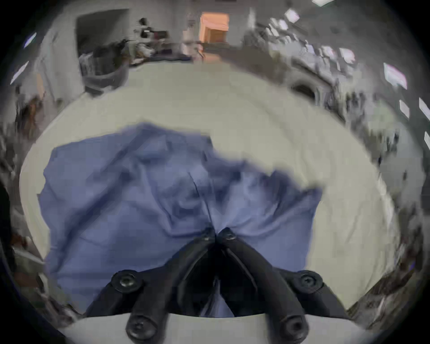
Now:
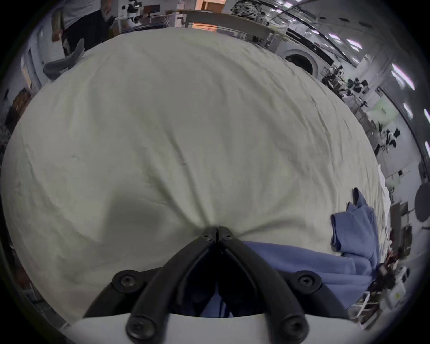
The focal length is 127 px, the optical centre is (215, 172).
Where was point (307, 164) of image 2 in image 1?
[323, 197]
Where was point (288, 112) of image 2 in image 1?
[311, 164]
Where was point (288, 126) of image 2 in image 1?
[313, 174]
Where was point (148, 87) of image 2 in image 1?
[239, 148]
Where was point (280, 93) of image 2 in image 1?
[304, 147]
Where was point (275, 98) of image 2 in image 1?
[303, 153]
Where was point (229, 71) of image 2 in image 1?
[275, 132]
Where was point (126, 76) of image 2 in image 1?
[212, 130]
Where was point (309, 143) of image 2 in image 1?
[324, 183]
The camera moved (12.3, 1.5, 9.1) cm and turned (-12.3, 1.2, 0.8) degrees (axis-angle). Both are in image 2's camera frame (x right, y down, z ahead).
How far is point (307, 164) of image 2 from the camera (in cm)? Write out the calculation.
In image 1: (323, 197)
Lens distortion: too large to triangulate
Estimated depth ≈ 13.9 cm
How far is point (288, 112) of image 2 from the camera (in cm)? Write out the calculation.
In image 1: (311, 164)
Lens distortion: too large to triangulate
Estimated depth ≈ 17.1 cm
